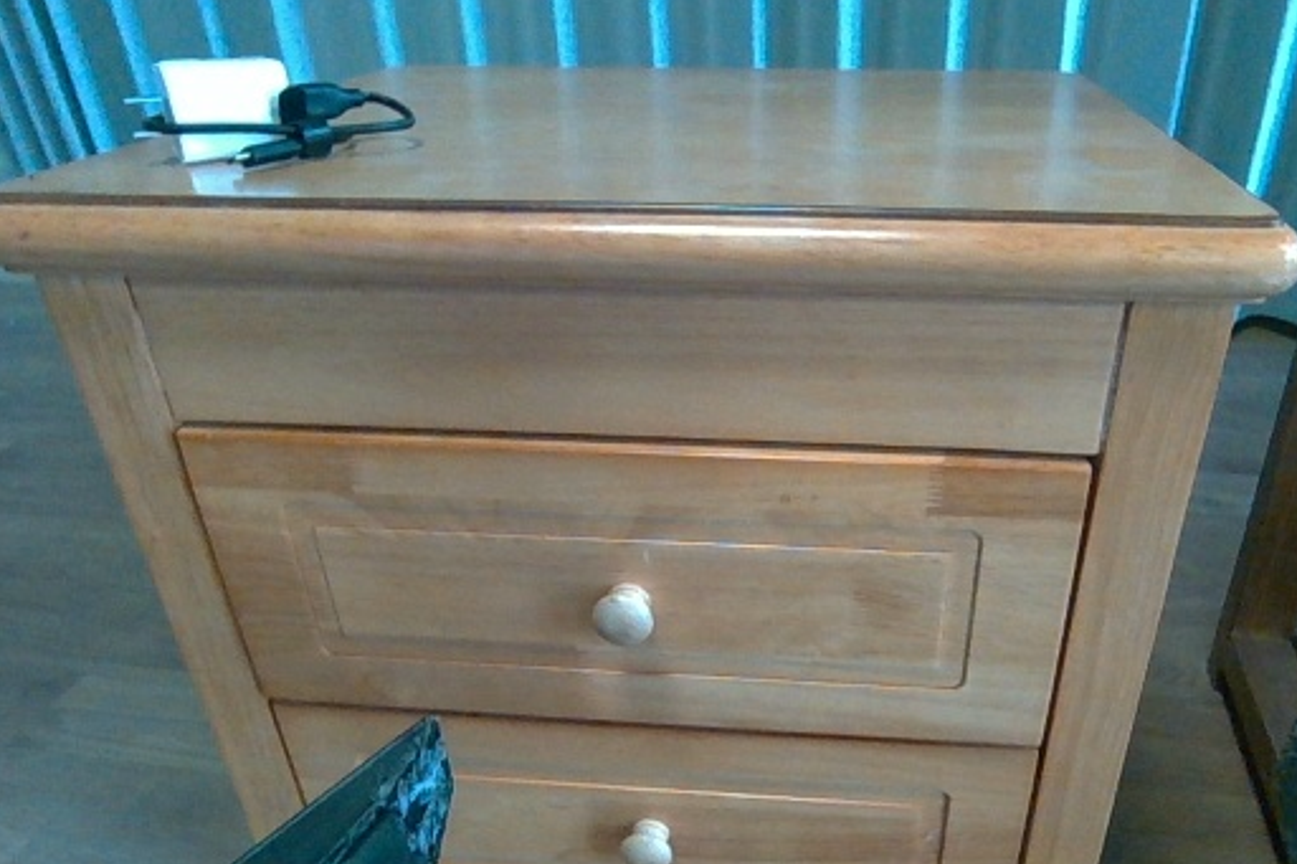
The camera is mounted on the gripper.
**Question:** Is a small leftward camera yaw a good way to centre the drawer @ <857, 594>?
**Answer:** no

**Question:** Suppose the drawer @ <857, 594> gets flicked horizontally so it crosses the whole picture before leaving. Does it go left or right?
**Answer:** left

